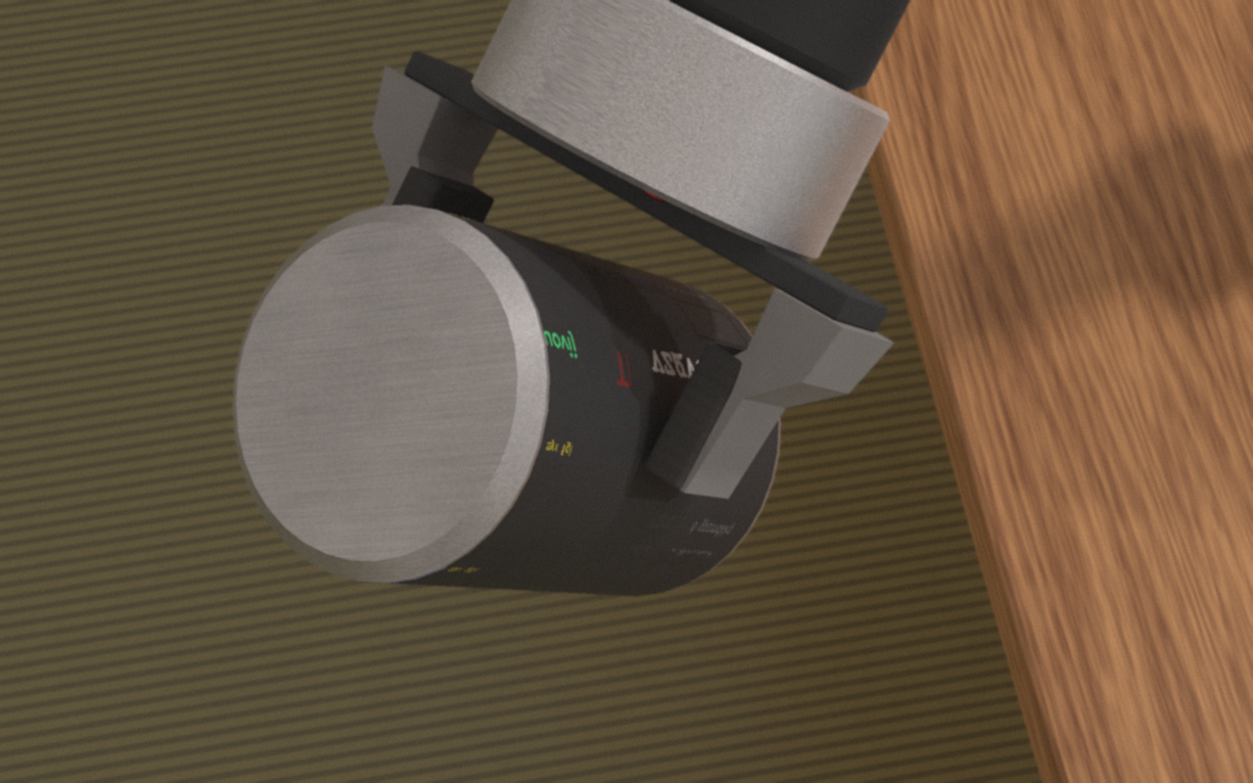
Roughly how far is the point at (x=590, y=291) from the can at pixel (x=480, y=411) in the actual scene? Answer: roughly 43 mm
Roughly how far is the point at (x=1224, y=62) from the point at (x=1044, y=36) in the actual scene? Answer: roughly 73 mm
Roughly how far is the point at (x=339, y=441) from the point at (x=694, y=198) in the actual scene? Answer: roughly 84 mm
Roughly how far is the point at (x=236, y=339) from the point at (x=733, y=650) in the actual scene? Answer: roughly 416 mm
